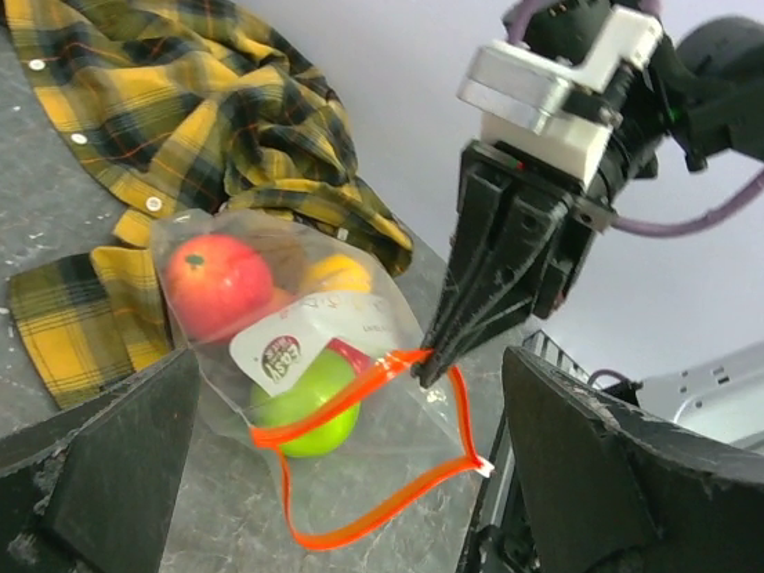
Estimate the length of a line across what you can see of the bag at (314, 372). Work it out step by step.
Actual size ≈ 26.4 cm
Endpoints: (197, 211), (410, 504)
Apparent size = sqrt((410 - 197)^2 + (504 - 211)^2) = 362 px
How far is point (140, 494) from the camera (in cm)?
10.8
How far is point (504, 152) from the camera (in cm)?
26.5
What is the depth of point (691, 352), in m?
0.73
